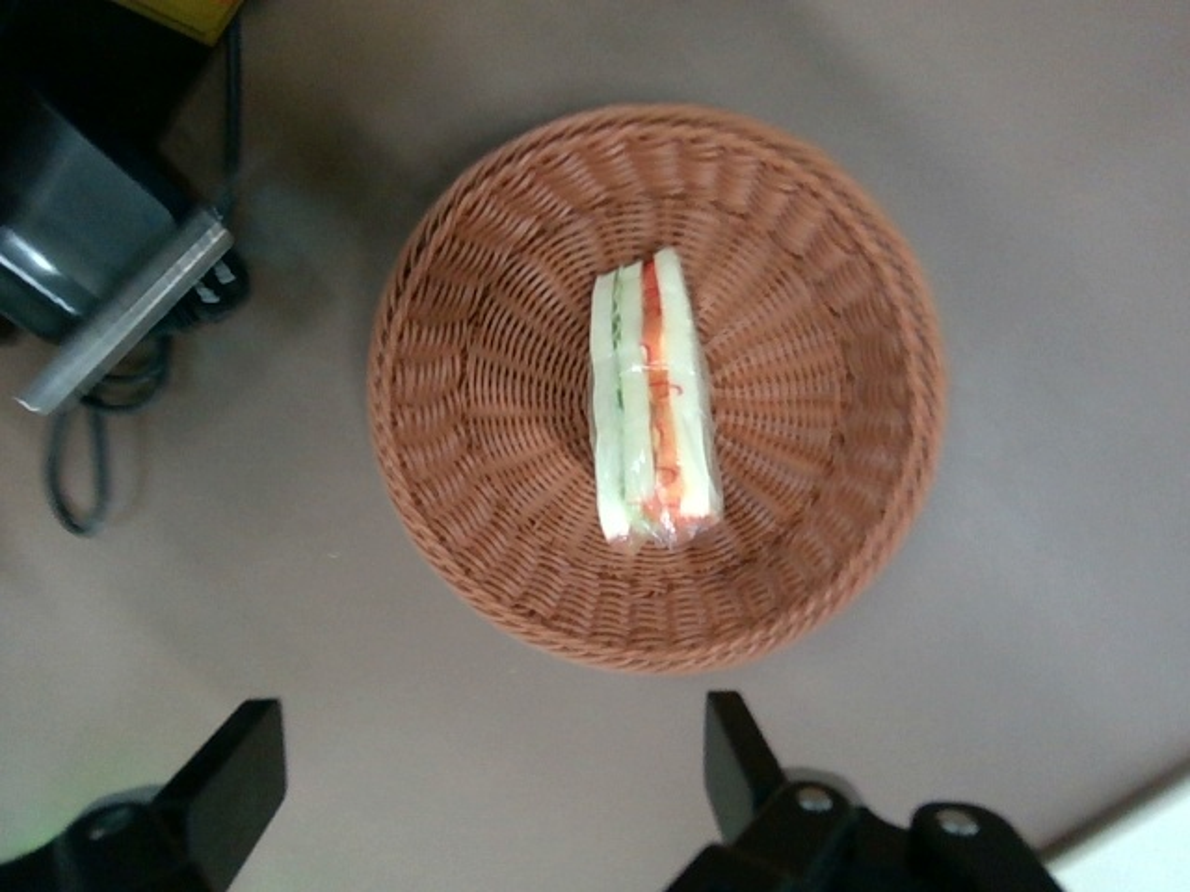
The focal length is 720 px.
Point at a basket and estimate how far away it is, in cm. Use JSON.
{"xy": [465, 482], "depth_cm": 42.5}
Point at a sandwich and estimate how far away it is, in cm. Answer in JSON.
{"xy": [653, 400], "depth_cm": 32.1}
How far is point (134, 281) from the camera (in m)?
0.37
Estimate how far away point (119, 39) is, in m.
0.36
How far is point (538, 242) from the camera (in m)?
0.40
